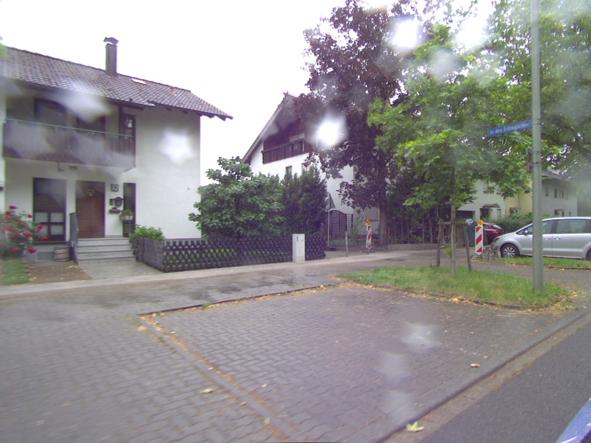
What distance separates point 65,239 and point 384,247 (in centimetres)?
1306

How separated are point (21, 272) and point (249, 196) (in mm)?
6692

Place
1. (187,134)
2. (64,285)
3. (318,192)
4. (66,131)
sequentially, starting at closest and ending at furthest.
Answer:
(64,285) < (66,131) < (187,134) < (318,192)

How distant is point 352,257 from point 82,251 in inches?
369

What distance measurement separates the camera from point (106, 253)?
496 inches

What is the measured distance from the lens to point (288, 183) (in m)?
23.3

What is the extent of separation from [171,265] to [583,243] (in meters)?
13.9

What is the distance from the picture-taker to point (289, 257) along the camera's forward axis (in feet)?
45.9

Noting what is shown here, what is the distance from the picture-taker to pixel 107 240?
13183 millimetres

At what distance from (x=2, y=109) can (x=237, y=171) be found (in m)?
7.27

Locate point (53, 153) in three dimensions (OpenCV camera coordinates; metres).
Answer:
(-7.83, -2.11, 12.12)

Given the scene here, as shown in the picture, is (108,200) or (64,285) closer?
(64,285)

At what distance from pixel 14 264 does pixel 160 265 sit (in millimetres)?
3680

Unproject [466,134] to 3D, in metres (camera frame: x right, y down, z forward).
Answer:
(3.54, -1.74, 7.46)

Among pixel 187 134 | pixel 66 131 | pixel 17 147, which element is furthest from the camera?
pixel 187 134

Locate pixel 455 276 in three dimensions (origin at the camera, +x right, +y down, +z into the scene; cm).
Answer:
(358, 118, 810)

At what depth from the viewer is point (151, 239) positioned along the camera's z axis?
45.1 ft

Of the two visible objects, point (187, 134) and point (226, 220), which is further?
point (187, 134)

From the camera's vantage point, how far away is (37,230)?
36.7 feet

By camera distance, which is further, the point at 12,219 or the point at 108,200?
the point at 108,200

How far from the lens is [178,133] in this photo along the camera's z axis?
16045 millimetres

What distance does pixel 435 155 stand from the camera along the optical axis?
715cm

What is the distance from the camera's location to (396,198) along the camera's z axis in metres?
16.7
